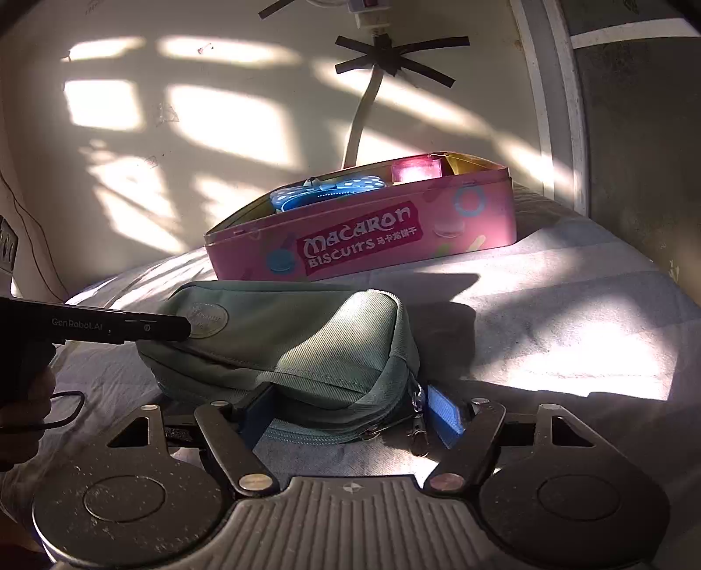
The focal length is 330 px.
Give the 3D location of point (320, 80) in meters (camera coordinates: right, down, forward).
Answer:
(-0.058, -0.390, 0.450)

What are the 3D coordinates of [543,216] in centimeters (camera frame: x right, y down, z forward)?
(21.2, -10.4, 30.7)

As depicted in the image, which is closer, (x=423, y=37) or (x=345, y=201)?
(x=345, y=201)

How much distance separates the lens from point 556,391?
0.130 meters

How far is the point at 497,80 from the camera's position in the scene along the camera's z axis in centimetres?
42.1

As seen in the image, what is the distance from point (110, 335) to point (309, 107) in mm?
495

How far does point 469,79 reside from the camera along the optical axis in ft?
1.402

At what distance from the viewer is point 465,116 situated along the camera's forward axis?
1.529 feet

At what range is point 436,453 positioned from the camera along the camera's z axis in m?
0.117

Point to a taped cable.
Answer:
(363, 122)

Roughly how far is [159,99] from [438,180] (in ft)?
1.940

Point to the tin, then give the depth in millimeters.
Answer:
(363,245), 277 millimeters

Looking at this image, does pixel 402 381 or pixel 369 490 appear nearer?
pixel 369 490

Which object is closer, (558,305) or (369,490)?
(369,490)

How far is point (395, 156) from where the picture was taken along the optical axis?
51.6 centimetres

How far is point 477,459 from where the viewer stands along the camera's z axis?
0.063 m

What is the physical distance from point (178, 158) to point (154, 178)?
0.253ft

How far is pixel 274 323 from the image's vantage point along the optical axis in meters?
0.167

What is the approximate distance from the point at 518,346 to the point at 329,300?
0.350 feet
